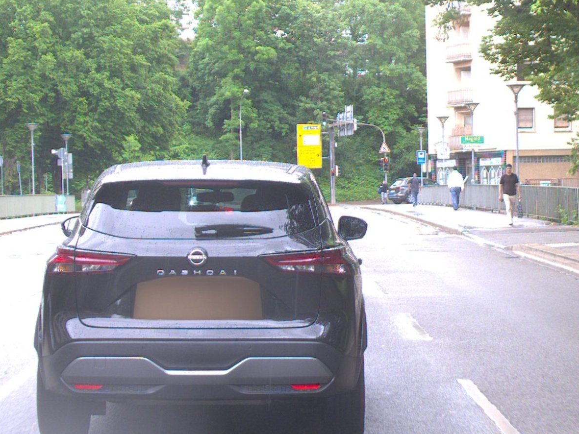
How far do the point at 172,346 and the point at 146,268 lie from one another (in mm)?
469

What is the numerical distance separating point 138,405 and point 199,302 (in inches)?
23.5

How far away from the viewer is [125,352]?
853 cm

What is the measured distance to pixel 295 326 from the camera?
8.52 m

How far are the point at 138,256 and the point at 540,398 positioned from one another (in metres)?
4.00

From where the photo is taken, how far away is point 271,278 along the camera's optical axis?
8447mm

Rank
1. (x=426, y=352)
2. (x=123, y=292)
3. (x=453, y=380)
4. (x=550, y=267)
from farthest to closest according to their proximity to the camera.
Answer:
1. (x=550, y=267)
2. (x=426, y=352)
3. (x=453, y=380)
4. (x=123, y=292)

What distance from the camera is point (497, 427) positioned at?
406 inches

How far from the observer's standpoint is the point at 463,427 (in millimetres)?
10361

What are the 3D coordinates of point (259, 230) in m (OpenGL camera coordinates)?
(-0.16, -0.07, -8.56)

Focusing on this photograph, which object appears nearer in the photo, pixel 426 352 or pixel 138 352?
pixel 138 352

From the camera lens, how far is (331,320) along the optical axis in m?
8.52

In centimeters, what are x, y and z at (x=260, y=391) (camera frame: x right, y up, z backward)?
(-15, -87, -843)

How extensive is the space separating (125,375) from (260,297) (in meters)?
0.79

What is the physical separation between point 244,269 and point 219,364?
491mm

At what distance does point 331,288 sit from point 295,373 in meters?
0.47

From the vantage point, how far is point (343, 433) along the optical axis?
8534 mm

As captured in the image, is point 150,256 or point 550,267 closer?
point 150,256

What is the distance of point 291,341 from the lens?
8.50 metres

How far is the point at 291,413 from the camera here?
27.8 feet

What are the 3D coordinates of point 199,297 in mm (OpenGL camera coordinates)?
(-452, -403, -8484)

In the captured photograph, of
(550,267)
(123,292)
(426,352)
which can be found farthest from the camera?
(550,267)

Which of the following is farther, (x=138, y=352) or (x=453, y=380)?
(x=453, y=380)
